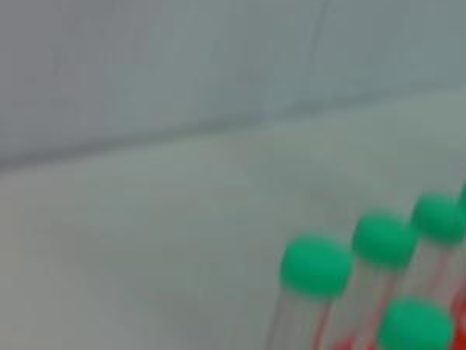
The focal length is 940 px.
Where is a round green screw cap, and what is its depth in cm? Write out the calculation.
Position in the image: (418, 330)
Opposite edges: (384, 316), (449, 348)
Span in the image = √((449 - 384)² + (348 - 316)²) = 72 px
Real span ≈ 2.0 cm
Distance = focal length · real span / span in the image = 940 · 2.0 / 72 = 26.1 cm
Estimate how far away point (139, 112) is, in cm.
53.4
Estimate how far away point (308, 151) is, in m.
0.609
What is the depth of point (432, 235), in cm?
32.1
